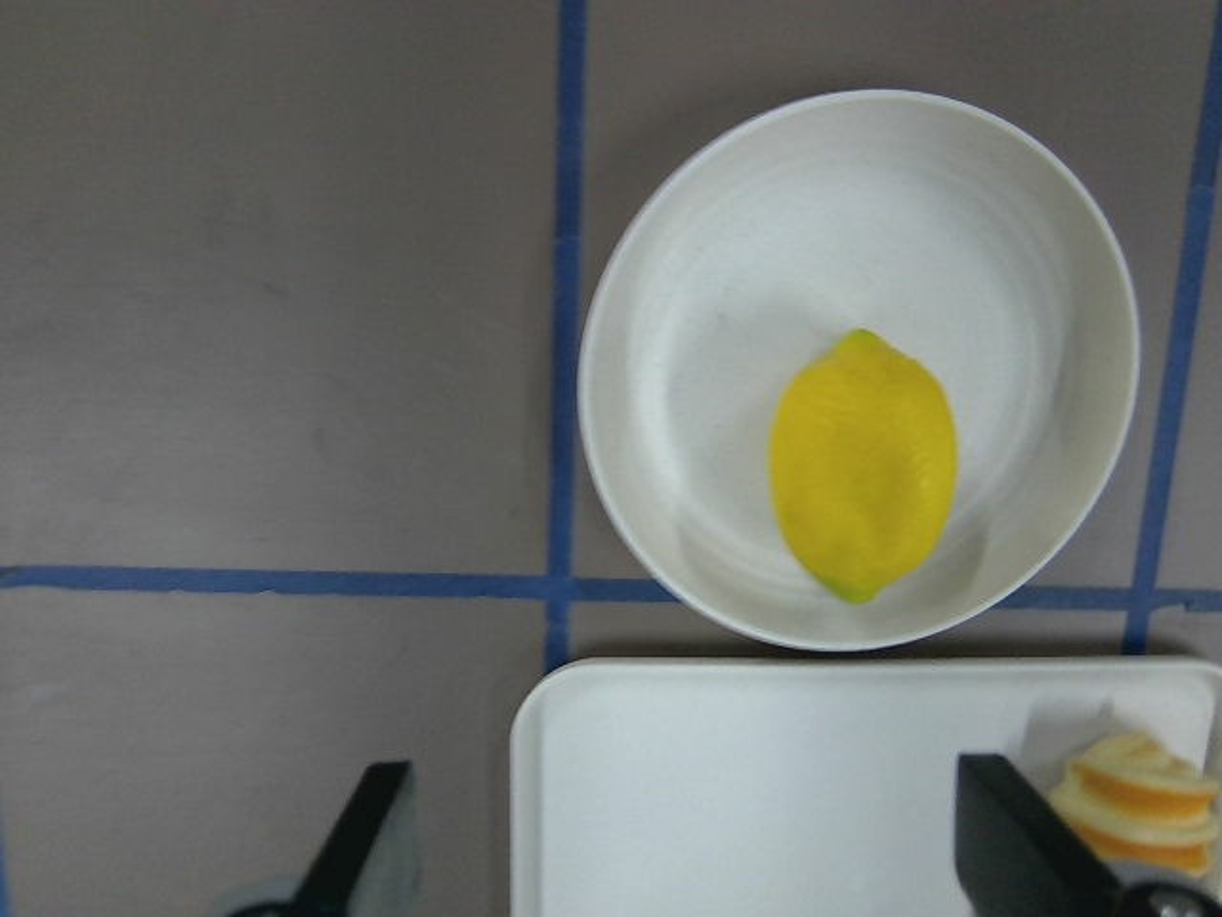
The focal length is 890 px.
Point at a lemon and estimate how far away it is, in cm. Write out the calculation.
Pixel: (863, 457)
Edge pixels: (787, 540), (941, 386)
Apparent size = sqrt((941 - 787)**2 + (540 - 386)**2) = 218 px
Real size ~ 7.2 cm
Distance from the camera = focal length * real size / apparent size = 890 * 7.2 / 218 = 29.4 cm
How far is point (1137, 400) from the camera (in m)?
0.34
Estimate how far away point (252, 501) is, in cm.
34.5
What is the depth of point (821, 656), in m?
0.37
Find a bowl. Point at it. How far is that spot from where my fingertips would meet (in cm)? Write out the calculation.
Where the fingertips would meet: at (680, 778), depth ~ 16.0 cm
Bowl: at (898, 214), depth ~ 32.4 cm
Forward = object depth - fingertip depth = 32.4 - 16.0 = 16.4 cm
Right of the fingertips ~ 9.2 cm
Down from the fingertips ~ -14.7 cm
Total distance = sqrt(forward**2 + right**2 + down**2) = sqrt(16.4**2 + 9.2**2 + (-14.7)**2) = 23.9 cm
